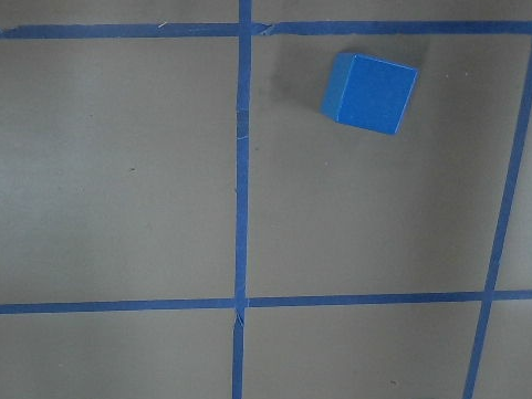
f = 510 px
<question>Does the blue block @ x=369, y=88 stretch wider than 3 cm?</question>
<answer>Yes.</answer>
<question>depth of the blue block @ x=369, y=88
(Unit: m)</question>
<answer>About 0.371 m.</answer>
